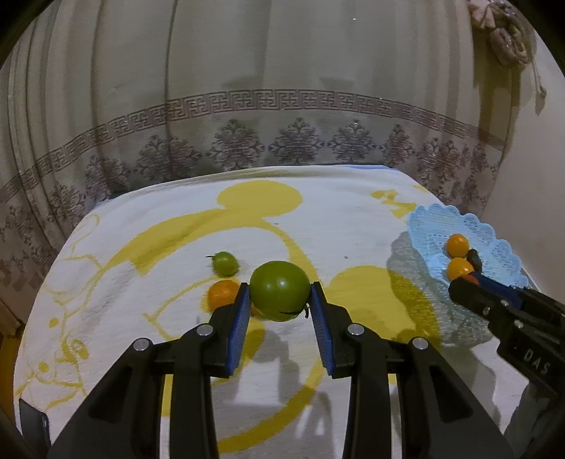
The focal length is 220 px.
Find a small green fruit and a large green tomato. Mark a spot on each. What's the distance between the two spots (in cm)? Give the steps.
Small green fruit: pixel (225, 263), depth ≈ 24.6 cm
Large green tomato: pixel (280, 290), depth ≈ 10.9 cm
Gap across the image ≈ 6.5 cm
Depth gap = 24.6 - 10.9 = 13.7 cm
Total distance = sqrt(gap across the image^2 + depth gap^2) = sqrt(6.5^2 + 13.7^2) = 15.2 cm
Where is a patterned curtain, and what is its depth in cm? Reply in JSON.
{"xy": [282, 116], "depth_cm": 45.0}
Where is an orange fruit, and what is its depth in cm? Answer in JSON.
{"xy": [222, 292], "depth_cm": 19.7}
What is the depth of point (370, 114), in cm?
47.9
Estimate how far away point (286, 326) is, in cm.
20.6
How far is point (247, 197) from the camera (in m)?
0.39
